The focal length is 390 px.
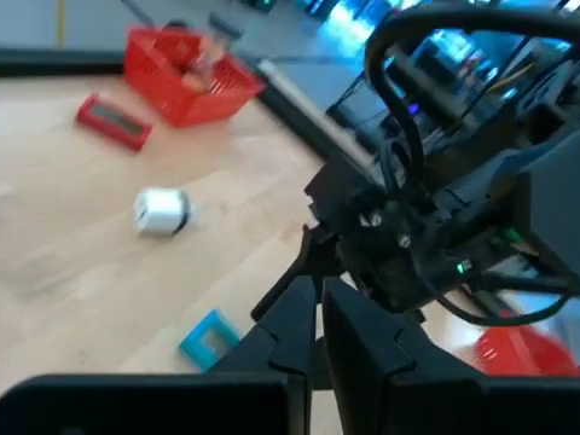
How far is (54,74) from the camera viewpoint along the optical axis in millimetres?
367

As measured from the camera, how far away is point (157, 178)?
1.187 ft

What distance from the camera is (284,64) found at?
3.644 meters

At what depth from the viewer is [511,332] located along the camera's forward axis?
0.479m

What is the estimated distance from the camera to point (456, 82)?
931 millimetres

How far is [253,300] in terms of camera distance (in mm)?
331

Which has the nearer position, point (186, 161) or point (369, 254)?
point (369, 254)

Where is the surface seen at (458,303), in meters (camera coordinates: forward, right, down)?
(0.563, 0.241, 0.124)

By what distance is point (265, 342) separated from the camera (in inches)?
2.69

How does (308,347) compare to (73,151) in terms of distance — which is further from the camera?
(73,151)

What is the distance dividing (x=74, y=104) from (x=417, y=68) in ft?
2.658

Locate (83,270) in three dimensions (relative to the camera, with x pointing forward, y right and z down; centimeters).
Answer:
(25.6, -13.7, 3.5)

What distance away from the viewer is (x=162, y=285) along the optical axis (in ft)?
0.936

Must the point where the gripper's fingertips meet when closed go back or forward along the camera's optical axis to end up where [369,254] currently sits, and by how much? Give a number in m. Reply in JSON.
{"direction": "forward", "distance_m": 0.109}

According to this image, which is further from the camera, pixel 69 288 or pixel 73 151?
pixel 73 151

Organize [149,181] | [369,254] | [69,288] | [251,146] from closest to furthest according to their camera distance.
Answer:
[369,254] → [69,288] → [149,181] → [251,146]

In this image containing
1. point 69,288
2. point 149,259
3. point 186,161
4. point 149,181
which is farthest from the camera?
point 186,161

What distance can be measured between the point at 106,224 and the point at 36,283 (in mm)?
71

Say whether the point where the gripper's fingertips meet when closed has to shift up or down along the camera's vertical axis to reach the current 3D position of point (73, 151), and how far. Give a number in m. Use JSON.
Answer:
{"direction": "up", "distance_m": 0.075}

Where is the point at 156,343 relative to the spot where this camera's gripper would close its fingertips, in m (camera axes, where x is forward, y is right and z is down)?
(0.143, -0.095, 0.062)

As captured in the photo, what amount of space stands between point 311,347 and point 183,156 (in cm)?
36.7

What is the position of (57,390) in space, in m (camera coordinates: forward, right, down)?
(0.035, -0.021, 0.016)

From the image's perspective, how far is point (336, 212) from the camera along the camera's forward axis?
204 millimetres

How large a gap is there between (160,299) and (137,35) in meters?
0.286

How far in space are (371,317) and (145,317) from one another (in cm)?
21.9

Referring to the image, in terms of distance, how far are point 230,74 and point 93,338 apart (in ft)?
1.300

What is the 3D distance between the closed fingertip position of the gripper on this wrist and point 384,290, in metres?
0.127
